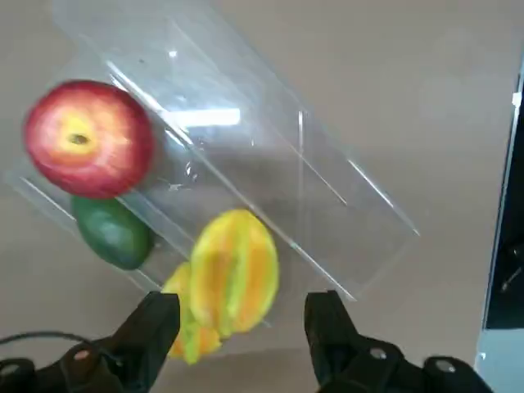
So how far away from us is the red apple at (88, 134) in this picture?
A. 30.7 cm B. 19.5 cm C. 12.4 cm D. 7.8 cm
B.
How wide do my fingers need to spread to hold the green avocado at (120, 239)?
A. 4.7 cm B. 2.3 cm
A.
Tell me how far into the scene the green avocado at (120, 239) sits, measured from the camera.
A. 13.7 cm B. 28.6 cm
B.
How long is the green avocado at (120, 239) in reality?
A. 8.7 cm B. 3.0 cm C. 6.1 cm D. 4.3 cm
A.
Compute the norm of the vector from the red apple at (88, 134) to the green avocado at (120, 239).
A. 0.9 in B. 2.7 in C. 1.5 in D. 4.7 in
D.
